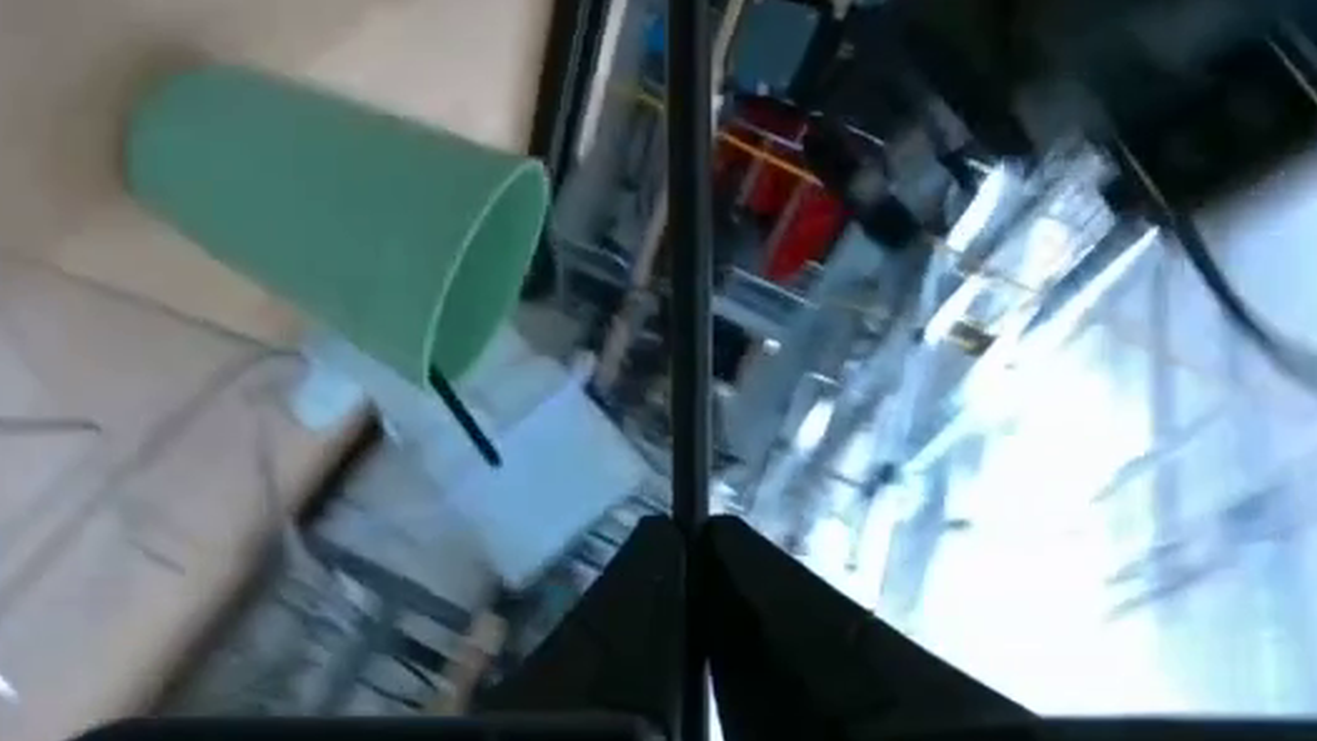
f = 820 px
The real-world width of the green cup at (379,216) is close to 6.3 cm.
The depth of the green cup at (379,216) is 23.6 cm.
